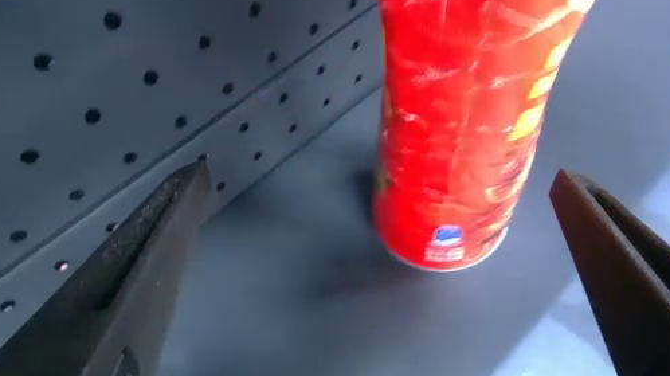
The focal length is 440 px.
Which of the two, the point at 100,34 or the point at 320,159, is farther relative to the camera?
the point at 320,159

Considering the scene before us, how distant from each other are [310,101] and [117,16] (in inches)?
4.11

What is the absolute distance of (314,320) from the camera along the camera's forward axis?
19.7 cm

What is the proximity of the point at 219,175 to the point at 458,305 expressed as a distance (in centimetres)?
12.8

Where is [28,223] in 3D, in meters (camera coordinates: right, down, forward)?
(-0.112, 0.013, 0.161)

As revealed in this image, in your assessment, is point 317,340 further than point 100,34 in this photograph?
Yes

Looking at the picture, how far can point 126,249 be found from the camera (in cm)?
9.3

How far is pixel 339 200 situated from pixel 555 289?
11.1cm

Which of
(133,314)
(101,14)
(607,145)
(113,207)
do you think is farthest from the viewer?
(607,145)

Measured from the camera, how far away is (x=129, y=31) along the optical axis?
0.483 ft

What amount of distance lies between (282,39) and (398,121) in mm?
71

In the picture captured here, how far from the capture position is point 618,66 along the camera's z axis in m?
0.27

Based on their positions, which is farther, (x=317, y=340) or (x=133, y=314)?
(x=317, y=340)

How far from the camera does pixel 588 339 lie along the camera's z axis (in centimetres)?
18.2

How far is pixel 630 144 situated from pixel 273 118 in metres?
0.19

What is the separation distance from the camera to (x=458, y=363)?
0.595 feet

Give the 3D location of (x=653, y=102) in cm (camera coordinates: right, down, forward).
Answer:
(18.4, -4.9, 24.9)

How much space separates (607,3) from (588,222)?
266 millimetres

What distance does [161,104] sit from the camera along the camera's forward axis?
0.17 m

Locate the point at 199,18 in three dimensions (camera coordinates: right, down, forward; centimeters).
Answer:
(-4.9, -6.1, 16.2)

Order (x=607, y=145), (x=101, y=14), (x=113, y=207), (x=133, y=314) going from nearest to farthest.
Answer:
(x=133, y=314), (x=101, y=14), (x=113, y=207), (x=607, y=145)

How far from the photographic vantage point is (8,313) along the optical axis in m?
0.18

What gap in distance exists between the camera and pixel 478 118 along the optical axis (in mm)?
142
